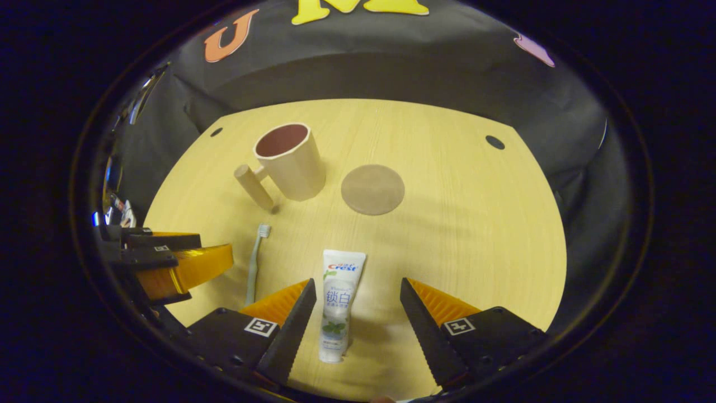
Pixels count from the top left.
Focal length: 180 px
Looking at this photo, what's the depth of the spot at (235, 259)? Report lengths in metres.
Depth: 0.199 metres.
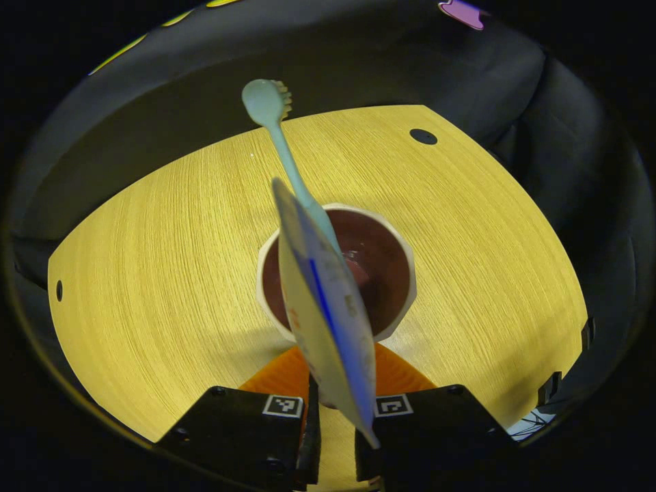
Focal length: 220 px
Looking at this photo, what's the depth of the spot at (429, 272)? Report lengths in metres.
Depth: 0.234 metres.
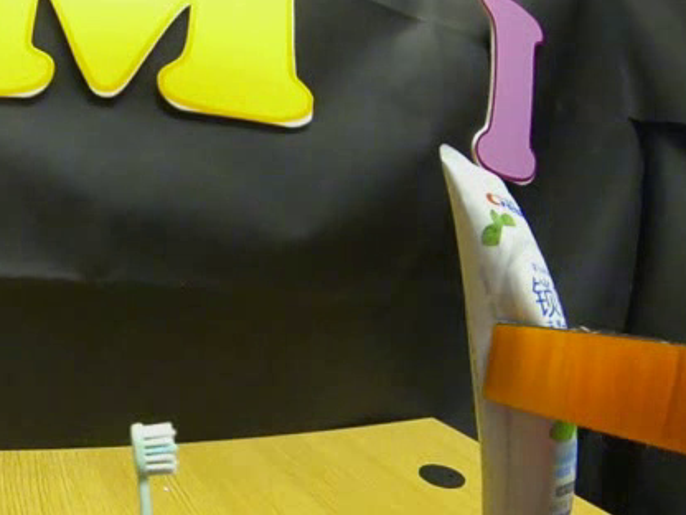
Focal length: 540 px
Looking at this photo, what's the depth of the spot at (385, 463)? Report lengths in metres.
Depth: 0.568 metres.
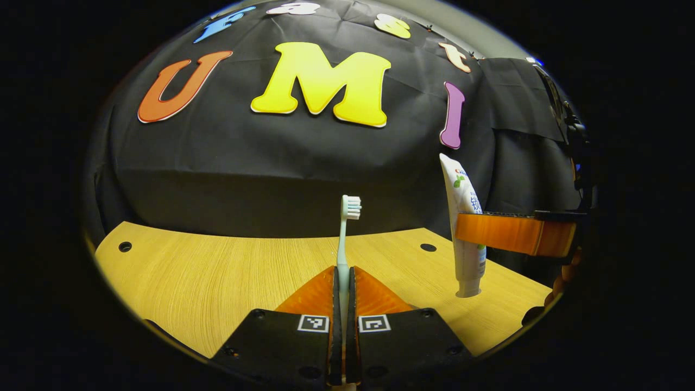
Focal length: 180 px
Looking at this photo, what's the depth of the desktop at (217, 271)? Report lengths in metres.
Depth: 0.250 metres.
